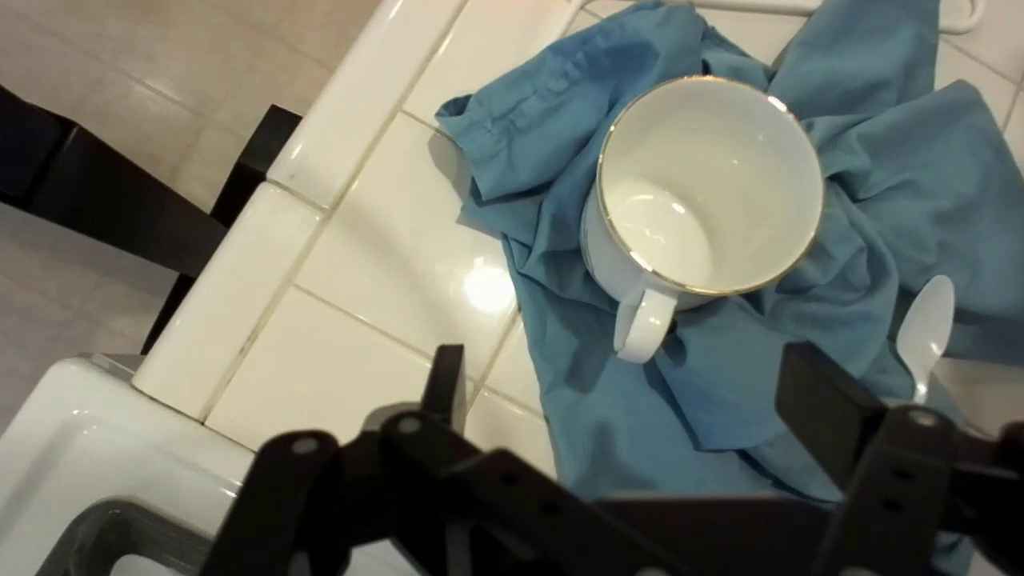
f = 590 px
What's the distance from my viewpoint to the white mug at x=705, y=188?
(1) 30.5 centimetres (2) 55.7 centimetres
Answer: (1)
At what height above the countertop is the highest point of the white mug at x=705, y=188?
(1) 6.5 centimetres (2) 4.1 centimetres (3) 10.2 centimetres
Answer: (3)
